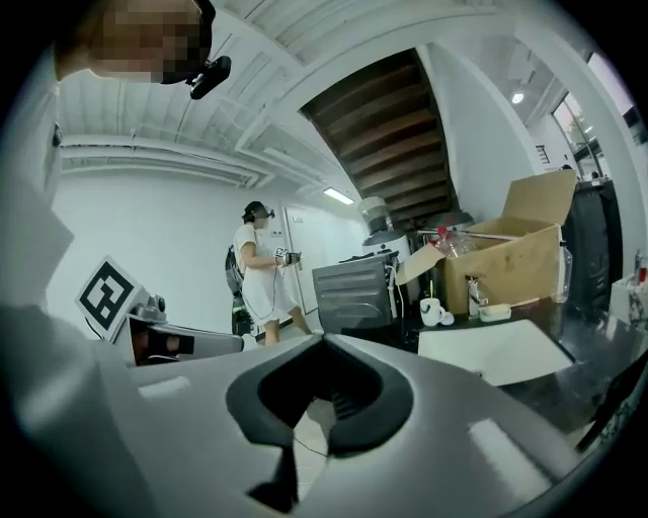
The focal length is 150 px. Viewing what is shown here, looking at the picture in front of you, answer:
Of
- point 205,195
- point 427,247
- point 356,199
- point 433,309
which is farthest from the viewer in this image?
point 356,199

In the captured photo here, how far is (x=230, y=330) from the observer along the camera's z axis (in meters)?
1.593

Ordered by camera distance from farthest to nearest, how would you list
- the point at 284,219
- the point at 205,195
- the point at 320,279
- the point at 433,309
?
1. the point at 284,219
2. the point at 205,195
3. the point at 320,279
4. the point at 433,309

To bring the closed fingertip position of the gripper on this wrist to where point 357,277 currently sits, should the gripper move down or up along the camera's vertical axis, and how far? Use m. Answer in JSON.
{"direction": "down", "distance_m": 0.060}

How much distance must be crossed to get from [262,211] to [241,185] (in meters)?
1.124

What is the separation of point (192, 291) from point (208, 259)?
0.412 m

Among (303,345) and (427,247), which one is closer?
(303,345)

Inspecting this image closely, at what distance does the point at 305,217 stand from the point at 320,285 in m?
2.338

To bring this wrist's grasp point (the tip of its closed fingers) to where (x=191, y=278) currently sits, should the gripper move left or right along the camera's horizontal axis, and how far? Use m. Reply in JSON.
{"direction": "left", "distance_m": 1.441}

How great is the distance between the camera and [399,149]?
1459mm

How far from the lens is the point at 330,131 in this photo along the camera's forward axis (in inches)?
56.09

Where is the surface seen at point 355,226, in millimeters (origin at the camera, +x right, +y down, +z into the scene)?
(1097, -1103, 5049)

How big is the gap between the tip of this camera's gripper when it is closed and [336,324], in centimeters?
98.8

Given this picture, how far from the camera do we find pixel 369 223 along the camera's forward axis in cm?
186.0

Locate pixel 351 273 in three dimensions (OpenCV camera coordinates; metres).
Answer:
(0.172, 0.090, 0.913)

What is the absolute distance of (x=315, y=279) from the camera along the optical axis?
1075 mm

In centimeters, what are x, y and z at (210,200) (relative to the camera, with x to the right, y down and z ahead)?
(-146.7, -75.2, 165.5)

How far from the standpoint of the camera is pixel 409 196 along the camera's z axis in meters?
2.040

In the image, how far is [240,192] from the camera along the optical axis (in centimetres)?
202.8

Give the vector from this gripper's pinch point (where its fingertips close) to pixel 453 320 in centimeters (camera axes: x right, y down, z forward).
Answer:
(48.9, 17.6, 34.1)

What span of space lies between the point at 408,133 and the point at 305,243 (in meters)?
2.384

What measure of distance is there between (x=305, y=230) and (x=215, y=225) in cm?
168.6

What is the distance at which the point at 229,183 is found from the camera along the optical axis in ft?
6.210

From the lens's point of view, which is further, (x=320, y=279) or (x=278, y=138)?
(x=278, y=138)

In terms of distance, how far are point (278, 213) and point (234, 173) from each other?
0.972 m

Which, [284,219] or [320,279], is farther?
[284,219]

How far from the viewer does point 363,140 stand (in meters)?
1.454
